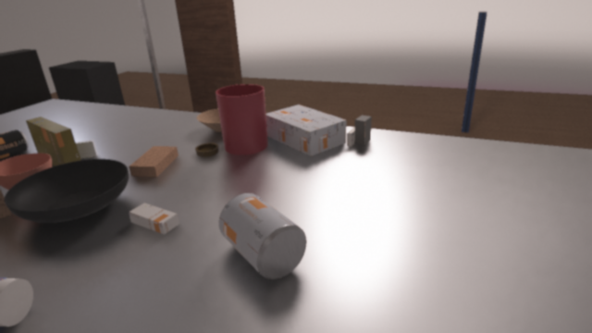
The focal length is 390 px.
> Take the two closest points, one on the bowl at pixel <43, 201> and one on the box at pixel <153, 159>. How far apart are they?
Around 3.4 cm.
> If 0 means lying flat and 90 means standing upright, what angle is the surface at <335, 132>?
Around 90 deg.
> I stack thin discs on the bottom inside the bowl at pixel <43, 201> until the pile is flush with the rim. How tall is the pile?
Around 4.4 cm.
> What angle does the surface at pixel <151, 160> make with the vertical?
Around 90 deg.
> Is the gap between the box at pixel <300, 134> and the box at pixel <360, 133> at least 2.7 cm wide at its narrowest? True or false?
False.
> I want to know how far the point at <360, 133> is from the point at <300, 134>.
Around 13.5 cm.
